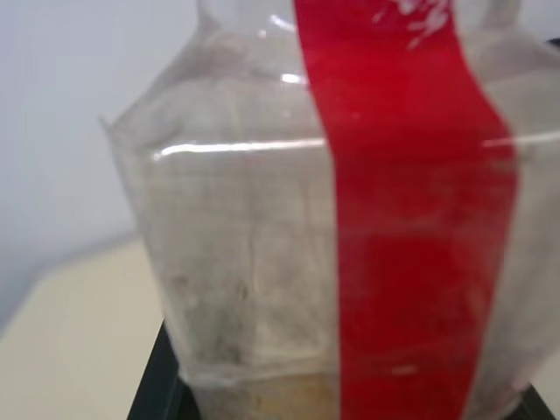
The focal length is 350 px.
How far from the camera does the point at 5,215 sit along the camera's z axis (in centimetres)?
50.6
